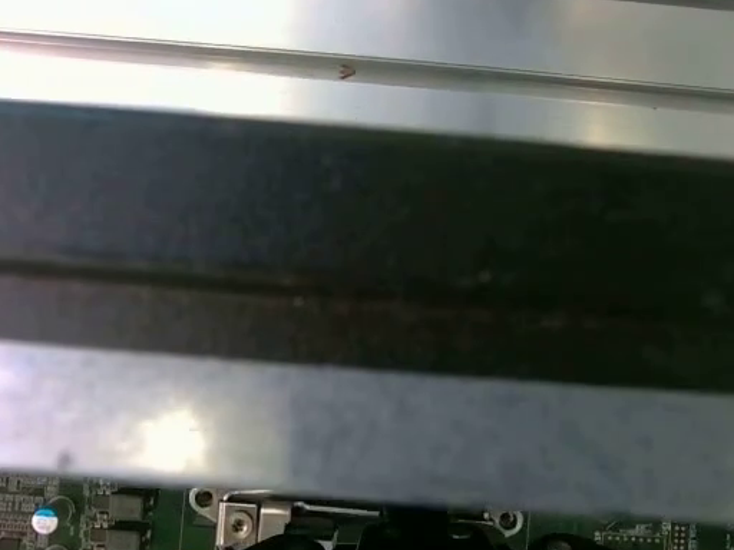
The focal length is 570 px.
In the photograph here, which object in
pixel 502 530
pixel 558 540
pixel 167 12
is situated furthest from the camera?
pixel 167 12

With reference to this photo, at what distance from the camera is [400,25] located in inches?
8.17

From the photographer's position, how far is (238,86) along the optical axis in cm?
20.9

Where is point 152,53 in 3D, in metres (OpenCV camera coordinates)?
(-0.078, -0.081, 0.208)

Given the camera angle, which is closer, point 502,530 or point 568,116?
point 502,530

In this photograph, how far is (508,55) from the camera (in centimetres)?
20.8

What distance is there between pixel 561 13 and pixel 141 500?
220 millimetres

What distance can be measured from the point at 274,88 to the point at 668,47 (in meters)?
0.15

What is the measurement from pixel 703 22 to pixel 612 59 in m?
0.04

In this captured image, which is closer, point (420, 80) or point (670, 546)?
point (670, 546)

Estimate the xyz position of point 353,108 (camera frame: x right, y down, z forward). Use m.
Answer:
(-0.005, -0.061, 0.209)

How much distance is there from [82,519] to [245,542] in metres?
0.05

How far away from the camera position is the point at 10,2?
8.08 inches

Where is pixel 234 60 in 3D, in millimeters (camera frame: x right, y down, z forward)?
(-49, -79, 209)

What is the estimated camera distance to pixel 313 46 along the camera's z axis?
208 millimetres

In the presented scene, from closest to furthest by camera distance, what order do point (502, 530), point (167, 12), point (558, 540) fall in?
point (558, 540)
point (502, 530)
point (167, 12)

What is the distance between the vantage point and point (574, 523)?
0.573 ft

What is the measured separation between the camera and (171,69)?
208 millimetres

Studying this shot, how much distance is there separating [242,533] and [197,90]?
0.499ft

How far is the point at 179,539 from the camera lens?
173 mm

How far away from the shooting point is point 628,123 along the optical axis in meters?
0.21

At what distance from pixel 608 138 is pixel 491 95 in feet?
0.15

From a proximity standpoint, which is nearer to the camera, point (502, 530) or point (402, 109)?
point (502, 530)
